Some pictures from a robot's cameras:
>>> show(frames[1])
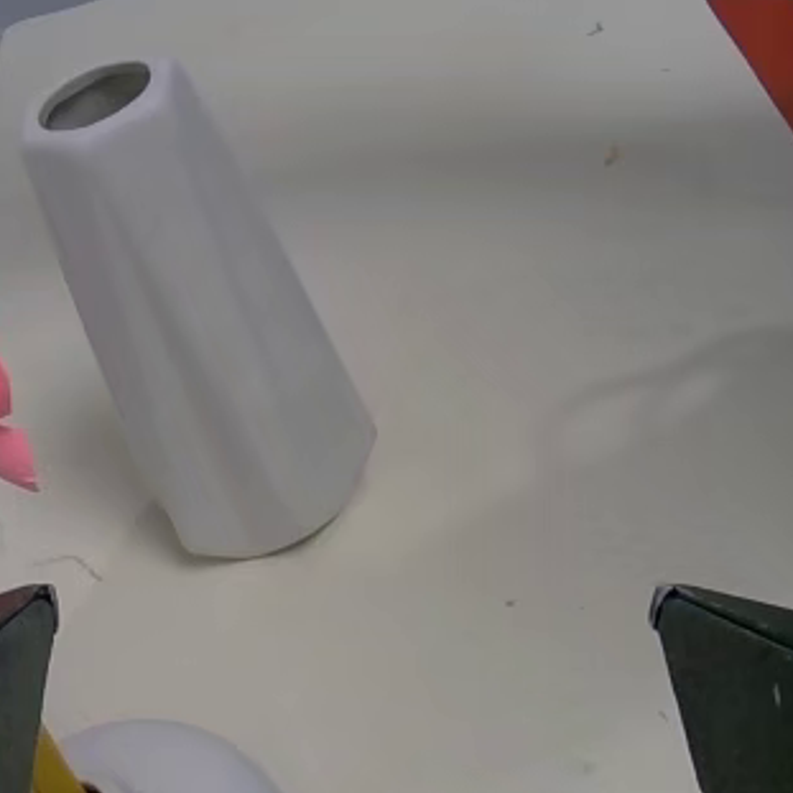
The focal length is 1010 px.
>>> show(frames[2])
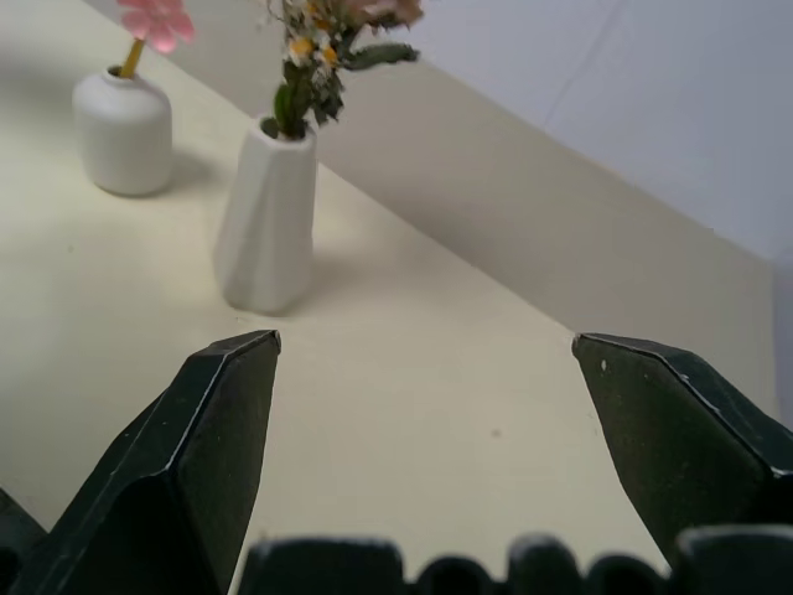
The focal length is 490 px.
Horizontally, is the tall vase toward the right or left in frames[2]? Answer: left
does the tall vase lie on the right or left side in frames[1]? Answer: left
